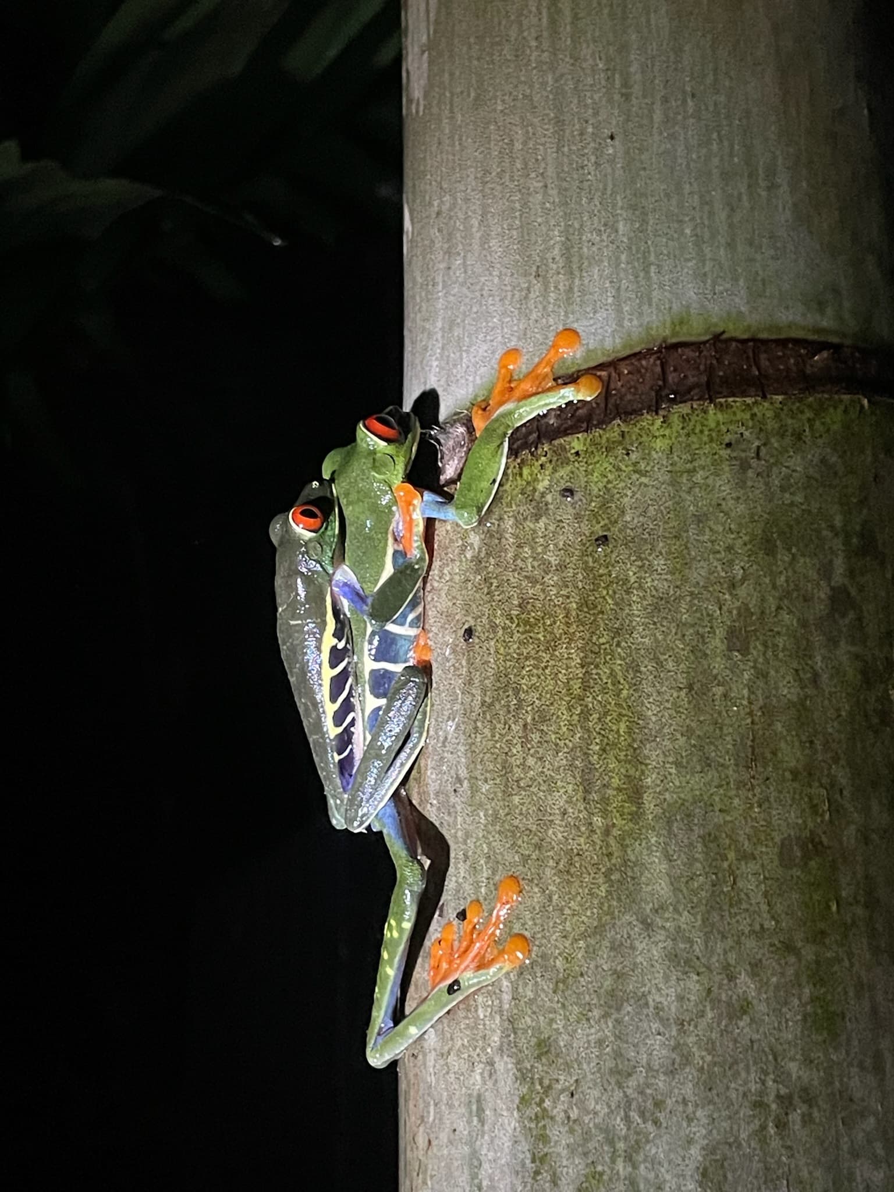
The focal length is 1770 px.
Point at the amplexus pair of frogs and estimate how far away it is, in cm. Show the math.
Location: (390, 664)
Edges: (384, 1063), (396, 408)
Apparent size = sqrt((396 - 384)^2 + (1063 - 408)^2) = 655 px
Physical size: about 9.7 cm
Distance from the camera = focal length * physical size / apparent size = 1770 * 9.7 / 655 = 26.2 cm
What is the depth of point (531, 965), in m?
0.19
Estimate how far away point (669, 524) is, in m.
0.19
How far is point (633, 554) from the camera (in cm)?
18.7
